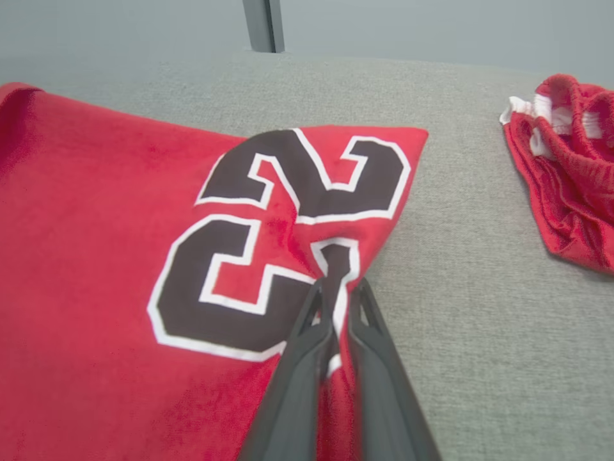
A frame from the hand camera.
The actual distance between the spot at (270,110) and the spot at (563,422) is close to 0.245 meters.
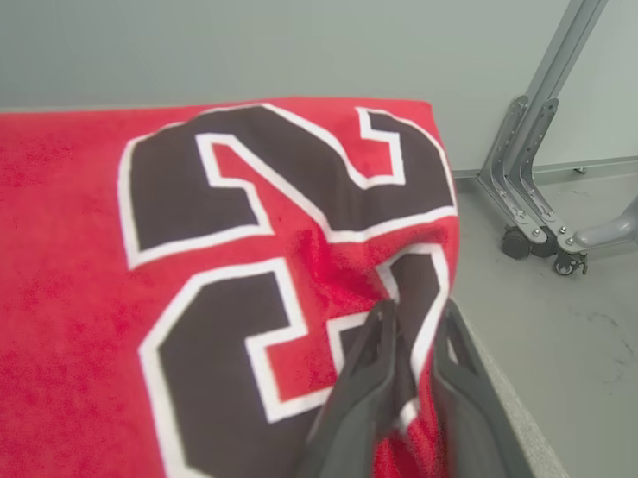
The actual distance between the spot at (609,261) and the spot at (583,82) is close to 0.338 meters.
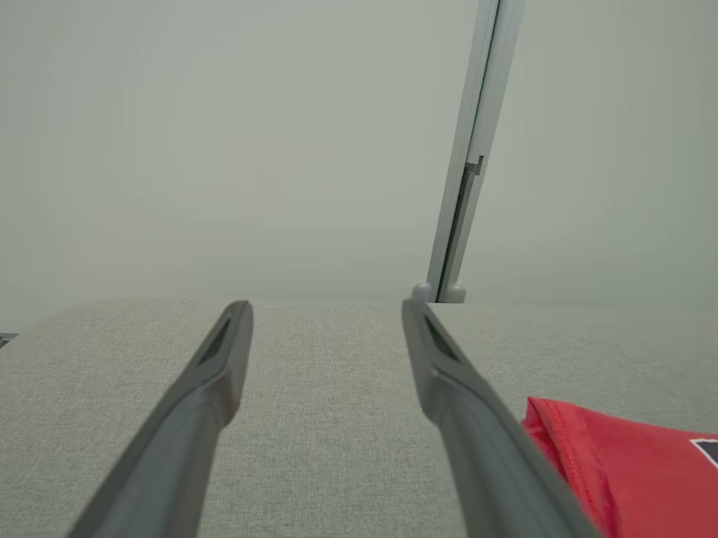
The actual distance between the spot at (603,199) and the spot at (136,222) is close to 0.915 meters.
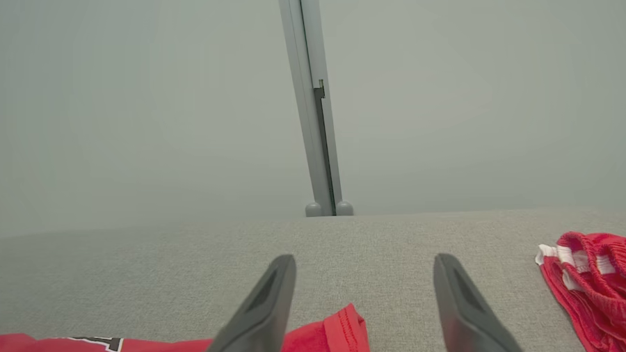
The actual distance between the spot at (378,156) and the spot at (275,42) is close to 0.295 meters.
